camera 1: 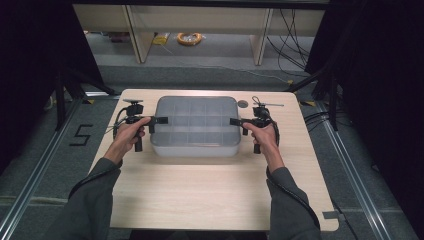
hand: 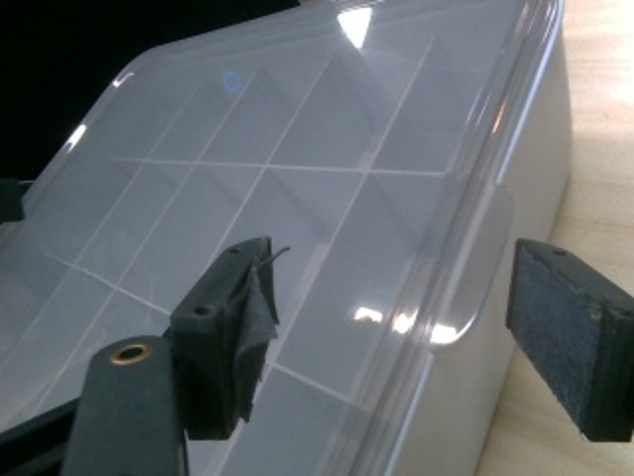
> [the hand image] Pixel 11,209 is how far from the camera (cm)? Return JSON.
{"result_cm": 24.4}
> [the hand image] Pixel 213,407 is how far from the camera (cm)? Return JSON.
{"result_cm": 7.3}
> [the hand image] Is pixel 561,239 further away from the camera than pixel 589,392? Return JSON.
{"result": true}
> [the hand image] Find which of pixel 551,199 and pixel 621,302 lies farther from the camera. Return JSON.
{"result": "pixel 551,199"}
